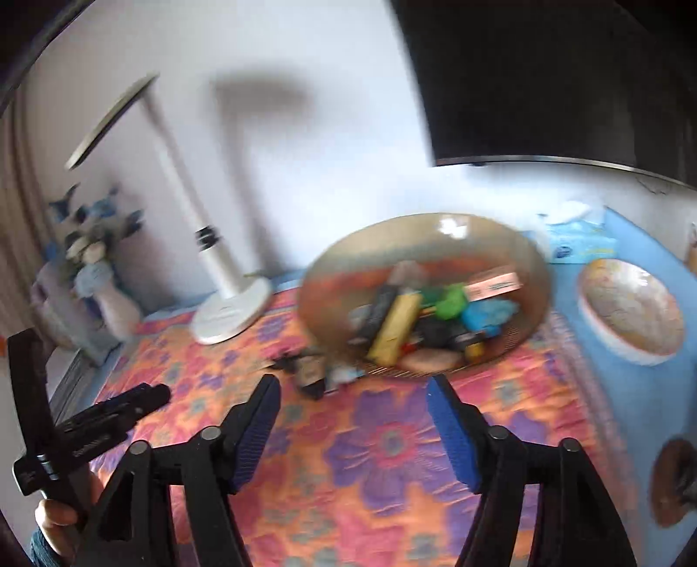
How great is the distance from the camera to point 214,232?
1.263 feet

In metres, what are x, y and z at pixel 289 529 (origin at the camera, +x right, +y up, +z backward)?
(-0.051, -0.178, -0.158)

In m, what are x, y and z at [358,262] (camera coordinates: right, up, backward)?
(0.010, 0.064, -0.367)

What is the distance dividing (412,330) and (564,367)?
0.540 ft

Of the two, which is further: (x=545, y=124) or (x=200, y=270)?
(x=200, y=270)

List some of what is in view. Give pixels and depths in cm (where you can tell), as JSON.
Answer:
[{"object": "white desk lamp", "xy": [231, 312], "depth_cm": 40.7}, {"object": "yellow block", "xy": [394, 327], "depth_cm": 25.8}, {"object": "floral orange quilted cloth", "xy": [383, 440], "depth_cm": 20.7}, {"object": "pink card box", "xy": [494, 281], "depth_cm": 25.2}, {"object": "ribbed amber glass bowl", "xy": [529, 261]}]

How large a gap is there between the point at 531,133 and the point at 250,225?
0.475 metres

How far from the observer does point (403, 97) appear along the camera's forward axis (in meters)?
0.301

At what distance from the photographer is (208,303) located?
451mm

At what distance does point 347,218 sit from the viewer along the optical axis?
1.435ft

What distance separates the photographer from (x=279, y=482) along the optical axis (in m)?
0.195

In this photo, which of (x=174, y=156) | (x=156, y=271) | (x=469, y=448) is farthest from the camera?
(x=156, y=271)

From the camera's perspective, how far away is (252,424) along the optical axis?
80 mm

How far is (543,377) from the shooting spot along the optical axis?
0.200 meters

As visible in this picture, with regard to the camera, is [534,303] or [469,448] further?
[534,303]

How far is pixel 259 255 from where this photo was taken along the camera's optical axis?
1.613 ft

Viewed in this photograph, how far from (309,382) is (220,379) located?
0.497 ft

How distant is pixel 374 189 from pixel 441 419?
15.30 inches
